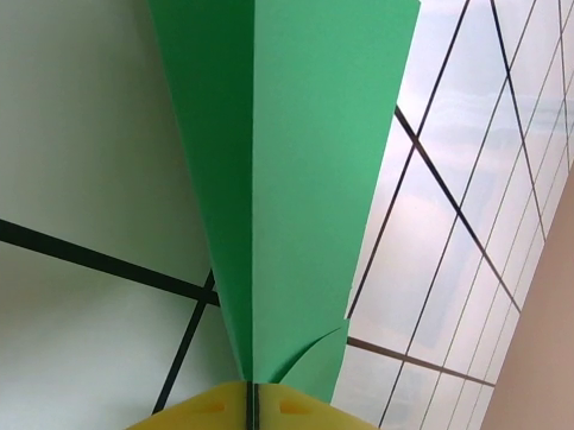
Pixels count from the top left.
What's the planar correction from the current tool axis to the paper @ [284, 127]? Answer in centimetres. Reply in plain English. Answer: To line the gripper up with the paper @ [284, 127] in its own frame, it should move 0.8 centimetres to the right and 4.5 centimetres up.
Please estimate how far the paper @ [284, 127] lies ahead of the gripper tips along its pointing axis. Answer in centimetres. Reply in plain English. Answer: The remaining forward travel before the fingers are even with the paper @ [284, 127] is 4.6 centimetres.
